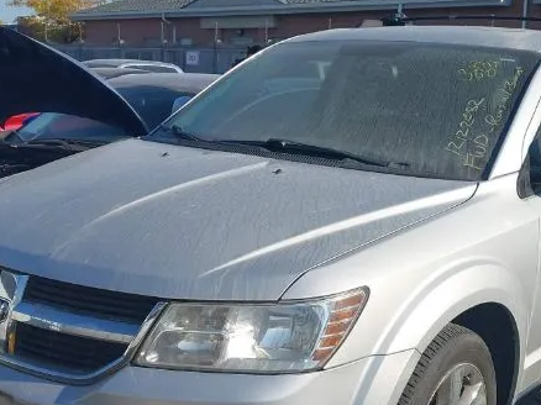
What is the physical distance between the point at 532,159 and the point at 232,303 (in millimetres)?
1617

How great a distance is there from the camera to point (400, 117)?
3575 millimetres

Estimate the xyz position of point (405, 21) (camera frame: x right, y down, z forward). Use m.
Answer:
(0.78, -1.03, 5.03)

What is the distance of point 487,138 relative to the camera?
11.1 ft

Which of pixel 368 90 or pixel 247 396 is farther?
pixel 368 90

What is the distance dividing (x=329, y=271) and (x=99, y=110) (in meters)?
3.69

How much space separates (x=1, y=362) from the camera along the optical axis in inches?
104

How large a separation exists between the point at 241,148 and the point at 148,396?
1.55 metres

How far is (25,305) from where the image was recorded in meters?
2.62

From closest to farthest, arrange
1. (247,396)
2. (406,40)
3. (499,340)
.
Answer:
(247,396) → (499,340) → (406,40)

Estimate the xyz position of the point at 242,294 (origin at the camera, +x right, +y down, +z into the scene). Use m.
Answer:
(-0.08, 0.26, 2.42)

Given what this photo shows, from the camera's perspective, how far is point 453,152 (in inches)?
132

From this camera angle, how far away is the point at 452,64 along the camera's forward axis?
3.78 m

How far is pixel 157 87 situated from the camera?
738 centimetres

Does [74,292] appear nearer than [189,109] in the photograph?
Yes

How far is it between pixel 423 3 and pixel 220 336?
2571 cm

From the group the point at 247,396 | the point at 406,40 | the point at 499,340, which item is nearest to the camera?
the point at 247,396

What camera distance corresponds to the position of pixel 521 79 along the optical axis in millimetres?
3604

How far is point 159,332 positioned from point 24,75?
378 cm

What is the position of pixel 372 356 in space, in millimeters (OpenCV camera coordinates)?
(297, 447, 2485)

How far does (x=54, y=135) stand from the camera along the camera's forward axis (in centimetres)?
681

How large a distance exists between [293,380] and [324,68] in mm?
2037

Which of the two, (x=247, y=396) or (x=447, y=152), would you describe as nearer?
(x=247, y=396)
